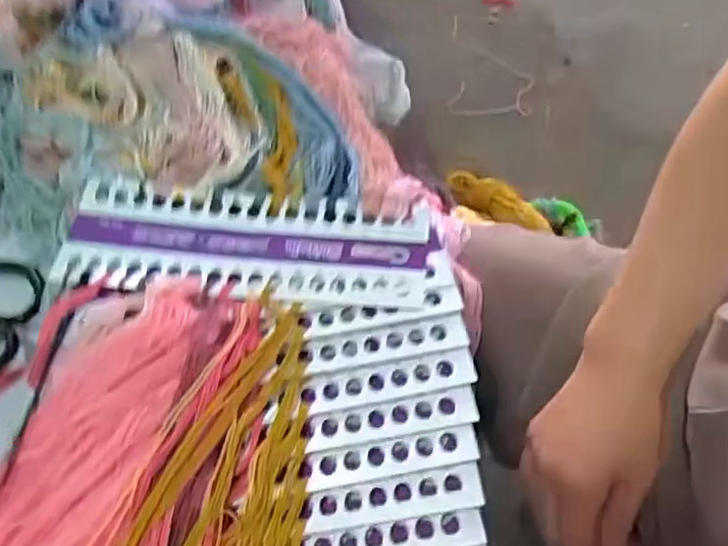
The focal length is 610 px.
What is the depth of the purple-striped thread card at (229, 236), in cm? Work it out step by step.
Edge pixels: (71, 229), (425, 271)
Actual size ≈ 23.7 cm
Apparent size = √((425 - 71)² + (271 - 229)²) = 356 px
Distance from the camera = focal length · actual size / apparent size = 610 · 23.7 / 356 = 40.6 cm
